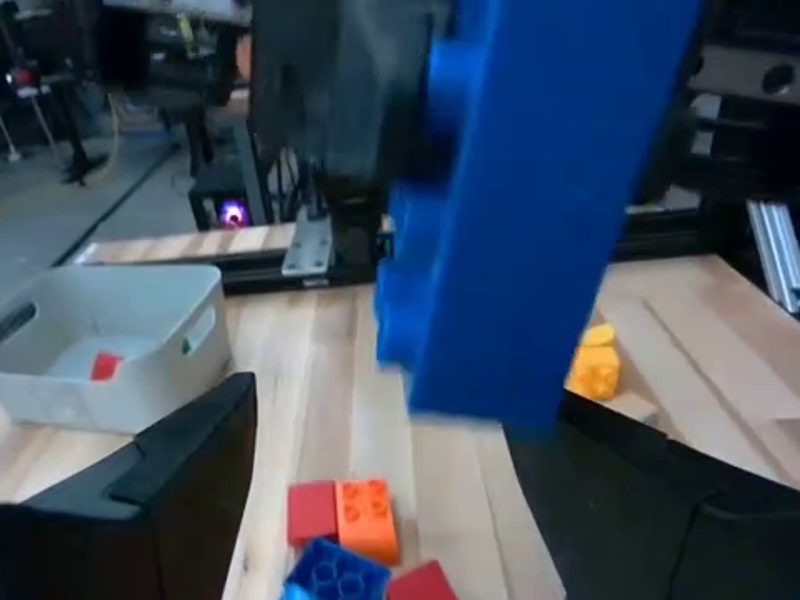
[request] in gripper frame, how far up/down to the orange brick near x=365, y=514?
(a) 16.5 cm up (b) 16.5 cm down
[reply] (b) 16.5 cm down
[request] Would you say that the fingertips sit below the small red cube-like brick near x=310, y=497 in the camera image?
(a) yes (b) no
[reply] (b) no
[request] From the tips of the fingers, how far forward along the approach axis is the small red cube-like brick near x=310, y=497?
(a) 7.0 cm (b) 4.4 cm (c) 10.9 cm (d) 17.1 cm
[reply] (d) 17.1 cm
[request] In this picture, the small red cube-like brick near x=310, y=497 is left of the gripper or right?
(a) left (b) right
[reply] (a) left
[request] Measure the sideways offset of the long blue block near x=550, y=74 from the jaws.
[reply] 1.3 cm right
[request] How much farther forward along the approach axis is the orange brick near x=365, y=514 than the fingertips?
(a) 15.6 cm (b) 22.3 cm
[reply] (a) 15.6 cm
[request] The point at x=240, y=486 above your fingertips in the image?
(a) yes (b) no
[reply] (b) no
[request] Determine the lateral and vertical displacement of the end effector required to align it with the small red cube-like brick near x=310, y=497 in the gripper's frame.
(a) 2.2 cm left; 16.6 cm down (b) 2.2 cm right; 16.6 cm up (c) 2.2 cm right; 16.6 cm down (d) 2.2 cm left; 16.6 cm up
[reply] (a) 2.2 cm left; 16.6 cm down
